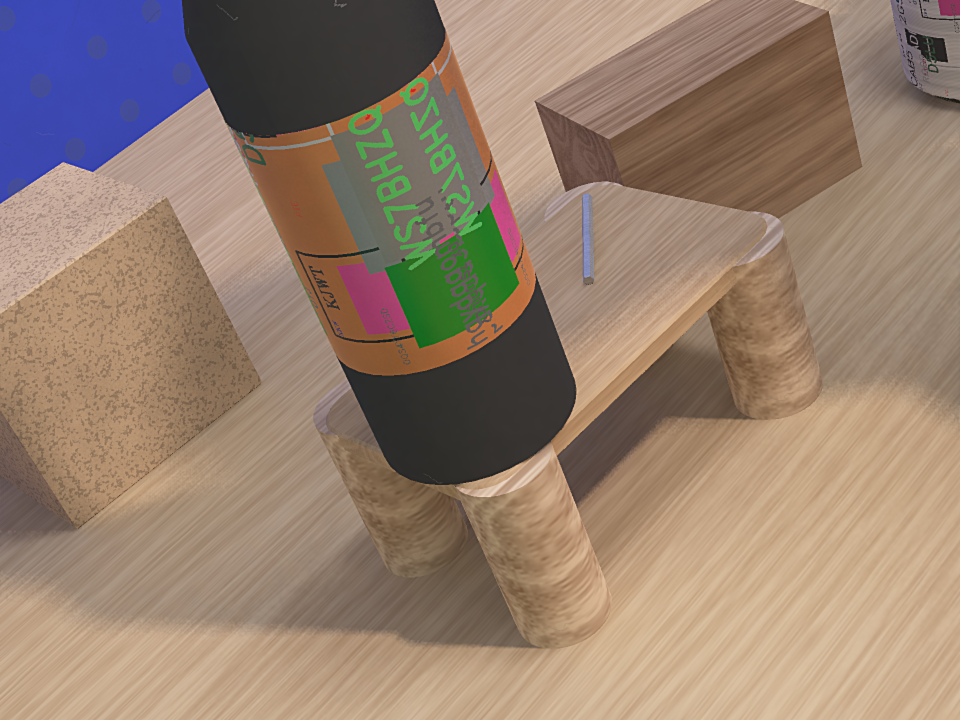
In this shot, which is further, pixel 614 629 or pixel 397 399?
pixel 614 629

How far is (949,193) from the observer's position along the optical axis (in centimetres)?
58.0

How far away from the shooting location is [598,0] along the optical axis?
82.1 cm

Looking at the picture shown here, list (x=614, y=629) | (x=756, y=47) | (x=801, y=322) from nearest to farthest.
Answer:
(x=614, y=629)
(x=801, y=322)
(x=756, y=47)

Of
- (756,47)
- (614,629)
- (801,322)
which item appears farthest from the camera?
(756,47)

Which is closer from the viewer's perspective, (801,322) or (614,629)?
(614,629)

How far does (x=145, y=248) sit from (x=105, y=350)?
41 millimetres

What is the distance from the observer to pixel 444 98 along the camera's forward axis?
0.383m

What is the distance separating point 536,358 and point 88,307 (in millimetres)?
215

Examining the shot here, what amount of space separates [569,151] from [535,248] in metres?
0.084

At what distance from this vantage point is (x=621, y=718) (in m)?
0.432

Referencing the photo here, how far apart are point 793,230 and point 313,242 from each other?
25.8cm

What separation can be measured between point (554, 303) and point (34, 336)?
0.195 meters

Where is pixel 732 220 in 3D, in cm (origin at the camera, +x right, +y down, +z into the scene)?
(8.0, -4.4, 49.5)

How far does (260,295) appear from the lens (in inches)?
27.09

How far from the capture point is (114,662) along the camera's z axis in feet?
1.713

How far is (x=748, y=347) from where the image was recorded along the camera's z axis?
49.5 centimetres

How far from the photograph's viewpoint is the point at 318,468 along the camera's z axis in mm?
572

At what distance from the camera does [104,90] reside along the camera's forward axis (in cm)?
85.4

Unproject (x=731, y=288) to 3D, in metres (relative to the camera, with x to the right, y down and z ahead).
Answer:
(0.077, -0.022, 0.482)

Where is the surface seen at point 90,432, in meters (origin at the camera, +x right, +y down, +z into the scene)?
(-0.145, 0.027, 0.583)

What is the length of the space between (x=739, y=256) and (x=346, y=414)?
0.130m
